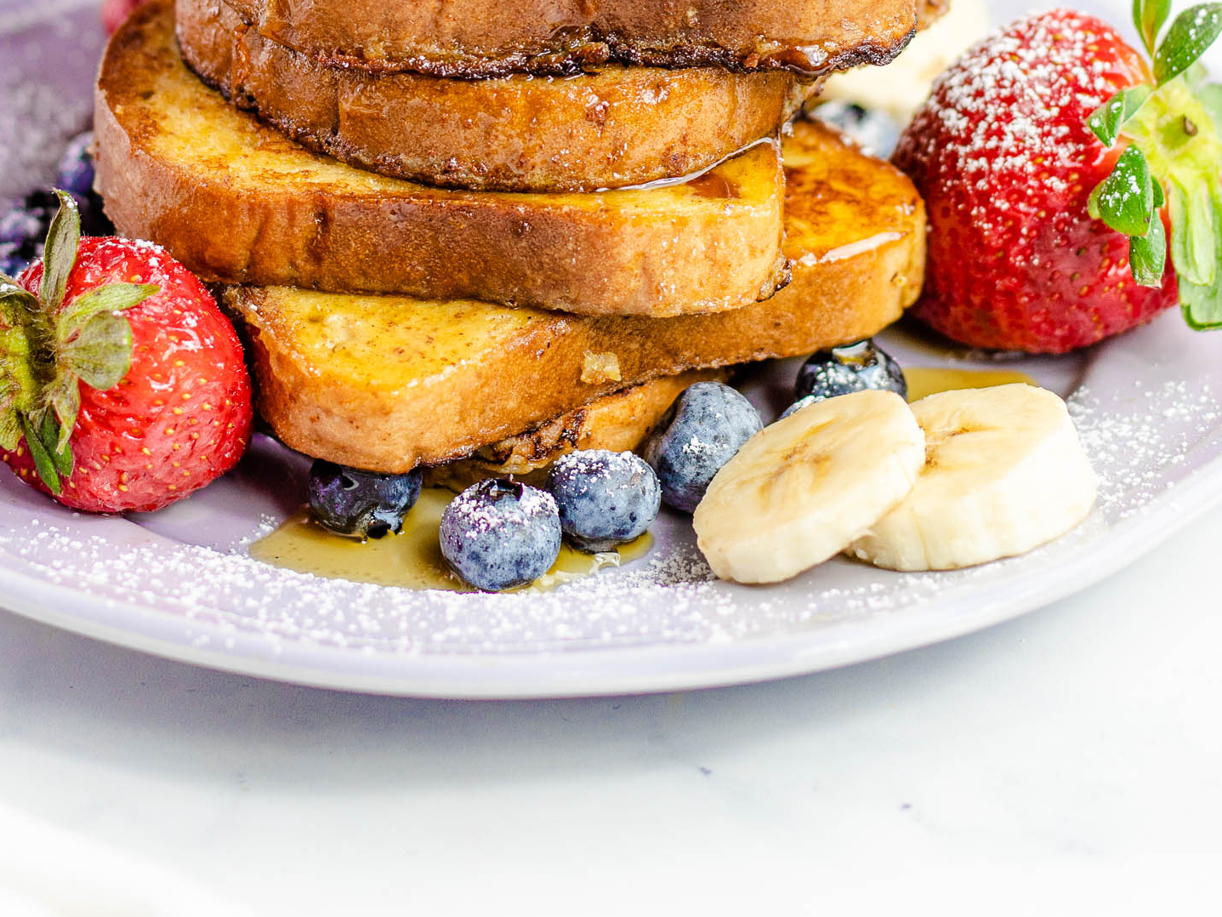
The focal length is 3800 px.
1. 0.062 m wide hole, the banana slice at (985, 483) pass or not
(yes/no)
yes
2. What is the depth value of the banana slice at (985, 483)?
0.465 m
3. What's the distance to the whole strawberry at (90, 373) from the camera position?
0.468 m
